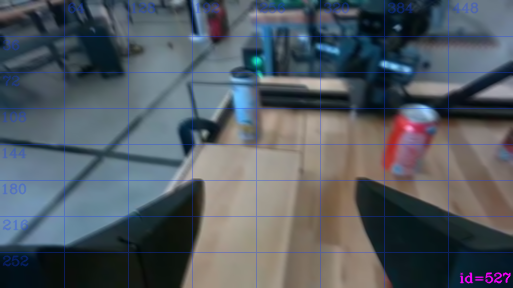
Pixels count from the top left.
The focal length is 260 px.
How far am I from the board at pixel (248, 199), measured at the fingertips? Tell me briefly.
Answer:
Around 31.0 centimetres, I'd say.
